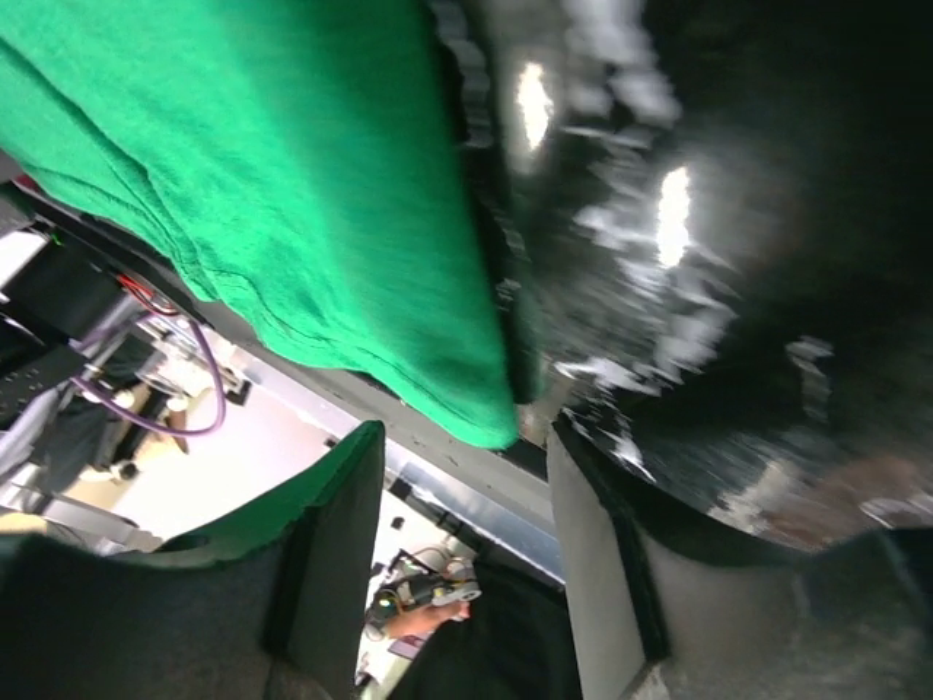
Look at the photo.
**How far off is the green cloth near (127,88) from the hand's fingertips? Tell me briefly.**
10.3 cm away.

